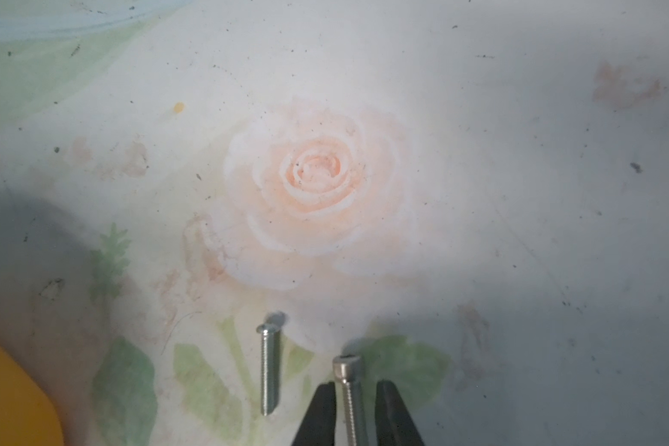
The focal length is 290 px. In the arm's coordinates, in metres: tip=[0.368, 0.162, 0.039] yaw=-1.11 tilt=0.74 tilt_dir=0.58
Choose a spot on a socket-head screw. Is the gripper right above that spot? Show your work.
Socket-head screw: at (348, 372)
Spot straight below the gripper: (357, 378)
Gap right in the picture ≈ -0.004 m
Gap up in the picture ≈ 0.002 m
Picture right, in the arm's axes = (cos(yaw), sin(yaw)) = (cos(-1.11), sin(-1.11)) = (0.445, -0.896)
Picture up, in the arm's axes = (-sin(yaw), cos(yaw)) = (0.896, 0.445)
Move = gap right × picture right + gap up × picture up = -0.004 × (0.445, -0.896) + 0.002 × (0.896, 0.445) = (0.000, 0.004) m
New position = tip + move = (0.368, 0.162) + (0.000, 0.004) = (0.368, 0.166) m
Length of the move = √(0.000² + 0.004²) = 0.004 m
Lined up (within 0.02 m)? 0.004 < 0.02, so yes
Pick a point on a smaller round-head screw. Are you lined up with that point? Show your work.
Smaller round-head screw: at (269, 368)
Spot straight below the gripper: (357, 378)
Gap right in the picture ≈ -0.038 m
Gap up in the picture ≈ 0.002 m
Picture right, in the arm's axes = (cos(yaw), sin(yaw)) = (cos(-1.11), sin(-1.11)) = (0.445, -0.896)
Picture up, in the arm's axes = (-sin(yaw), cos(yaw)) = (0.896, 0.445)
Move = gap right × picture right + gap up × picture up = -0.038 × (0.445, -0.896) + 0.002 × (0.896, 0.445) = (-0.015, 0.035) m
New position = tip + move = (0.368, 0.162) + (-0.015, 0.035) = (0.353, 0.197) m
Length of the move = √((-0.015)² + 0.035²) = 0.038 m
Lined up (within 0.02 m)? 0.038 ≥ 0.02, so no
